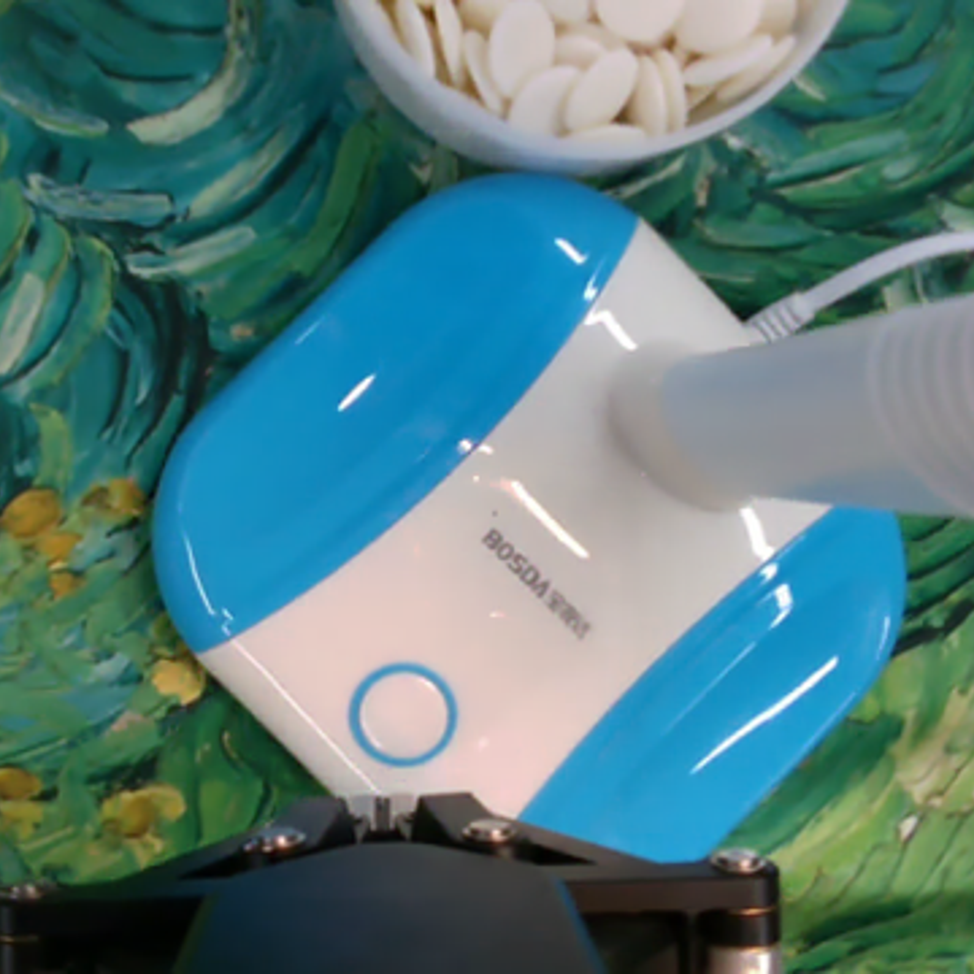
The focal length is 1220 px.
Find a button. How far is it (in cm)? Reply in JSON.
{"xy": [401, 702], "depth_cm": 30.5}
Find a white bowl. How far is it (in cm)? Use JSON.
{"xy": [450, 117], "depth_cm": 28.3}
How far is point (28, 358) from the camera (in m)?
0.317
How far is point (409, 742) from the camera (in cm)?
30.6
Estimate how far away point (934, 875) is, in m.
0.345
